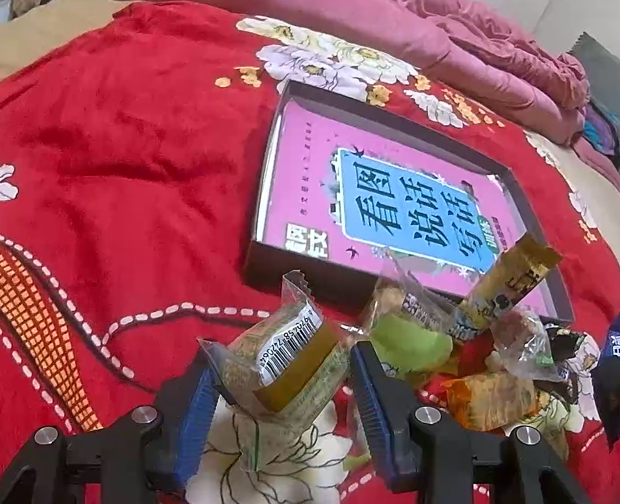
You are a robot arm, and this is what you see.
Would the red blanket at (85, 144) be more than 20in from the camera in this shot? No
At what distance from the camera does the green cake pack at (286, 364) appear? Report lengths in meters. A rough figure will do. The green cake pack at (286, 364) sits about 0.10m away.
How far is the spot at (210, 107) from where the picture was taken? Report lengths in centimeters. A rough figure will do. 29cm or so.
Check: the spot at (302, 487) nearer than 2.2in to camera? No
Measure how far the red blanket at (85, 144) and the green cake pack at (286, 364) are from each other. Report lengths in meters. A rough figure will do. 0.24m
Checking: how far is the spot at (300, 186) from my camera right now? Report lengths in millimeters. Maybe 269mm.
